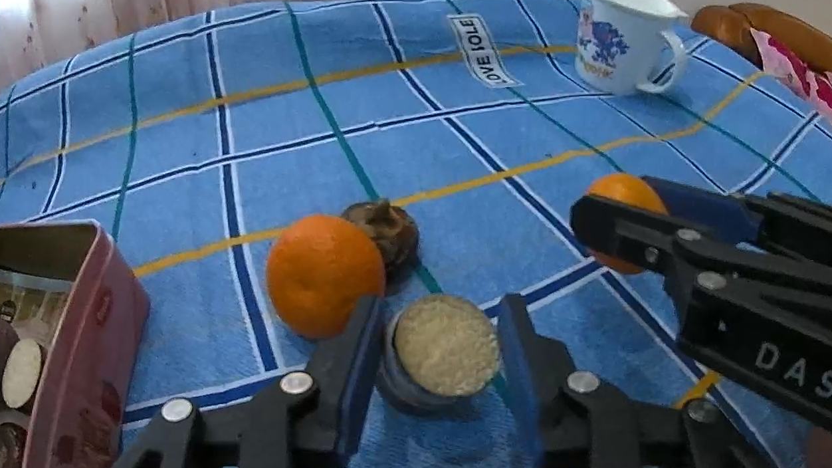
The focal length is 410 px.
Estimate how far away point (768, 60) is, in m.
1.55
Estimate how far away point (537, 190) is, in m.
0.23
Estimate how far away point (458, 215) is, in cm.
21.0
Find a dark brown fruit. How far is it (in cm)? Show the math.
Location: (387, 224)
Endpoints: (366, 202), (409, 261)
Apparent size = sqrt((409 - 366)^2 + (261 - 202)^2) = 73 px
Physical size: about 3.3 cm
Distance = focal length * physical size / apparent size = 410 * 3.3 / 73 = 18.5 cm
